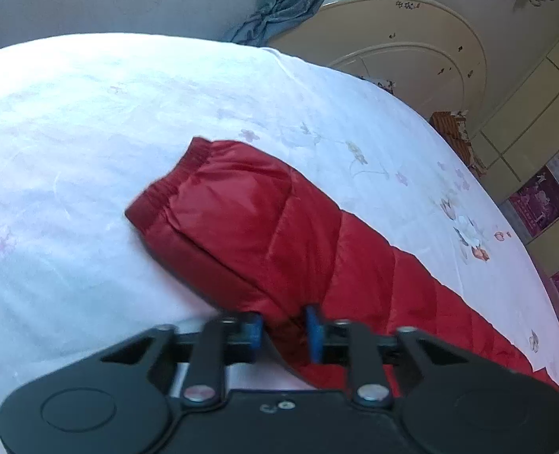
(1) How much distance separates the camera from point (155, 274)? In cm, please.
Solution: About 12.4 centimetres
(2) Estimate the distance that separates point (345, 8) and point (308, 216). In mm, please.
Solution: About 855 millimetres
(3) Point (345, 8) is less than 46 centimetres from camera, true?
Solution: No
